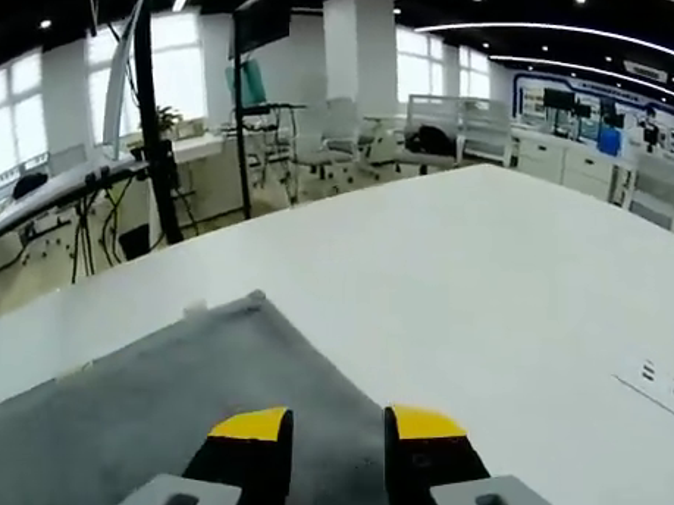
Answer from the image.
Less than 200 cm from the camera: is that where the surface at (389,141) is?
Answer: No
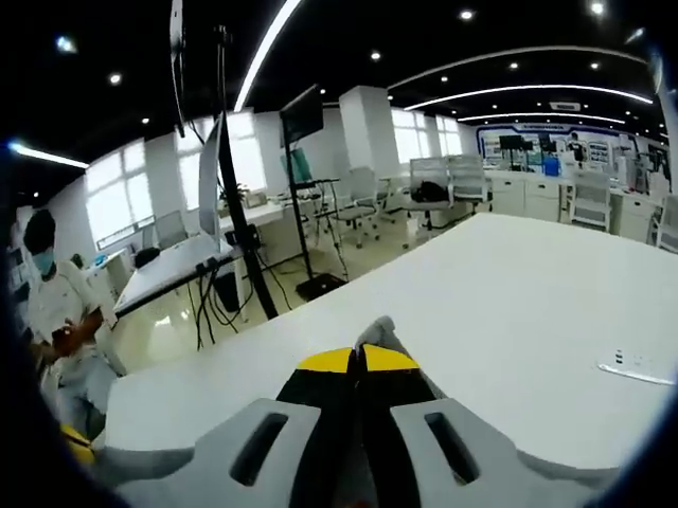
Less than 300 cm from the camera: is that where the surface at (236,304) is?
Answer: Yes
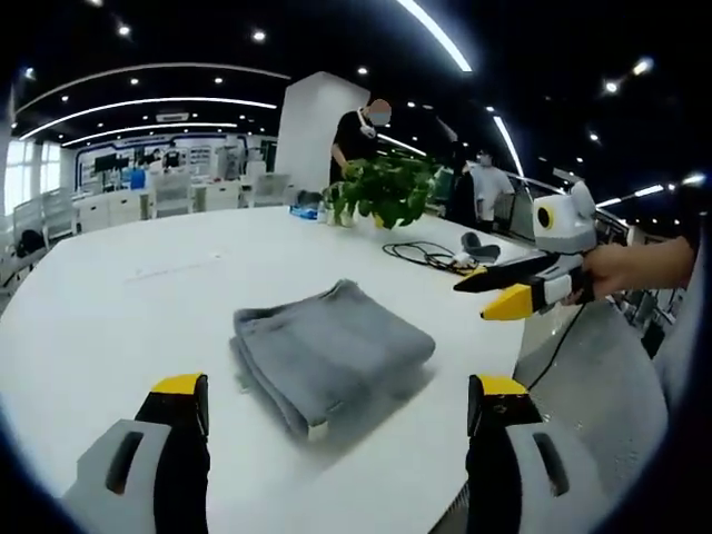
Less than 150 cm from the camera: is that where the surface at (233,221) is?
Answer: Yes
